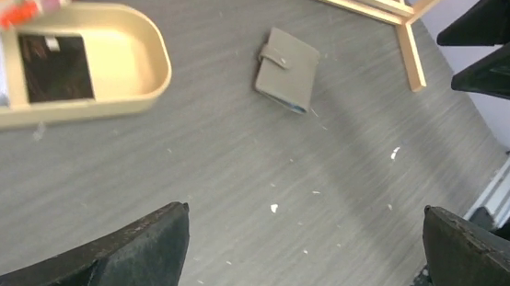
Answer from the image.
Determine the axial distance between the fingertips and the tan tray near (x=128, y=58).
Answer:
The tan tray lies ahead of the gripper tips, along the gripper axis, by 0.260 meters.
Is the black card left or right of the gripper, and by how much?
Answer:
Lining my fingers up with the black card takes a sideways move of 0.228 meters left.
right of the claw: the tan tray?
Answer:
No.
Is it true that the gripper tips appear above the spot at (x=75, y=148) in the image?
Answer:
No.
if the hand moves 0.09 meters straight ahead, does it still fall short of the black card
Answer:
Yes.
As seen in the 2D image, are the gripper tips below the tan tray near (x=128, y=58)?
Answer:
Yes.
